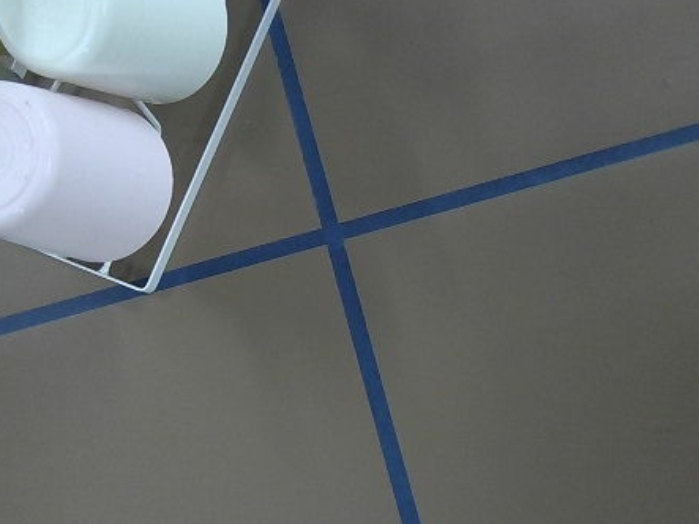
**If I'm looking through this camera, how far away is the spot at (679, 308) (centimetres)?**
41.1 cm or so.

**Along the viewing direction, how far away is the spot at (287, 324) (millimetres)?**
Approximately 421 mm.

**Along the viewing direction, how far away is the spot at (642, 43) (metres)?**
Roughly 0.431 m.

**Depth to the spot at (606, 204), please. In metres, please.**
It's about 0.420 m away.

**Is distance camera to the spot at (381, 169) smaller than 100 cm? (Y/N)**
Y

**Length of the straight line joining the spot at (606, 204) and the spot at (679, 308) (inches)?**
Just about 2.7 in.

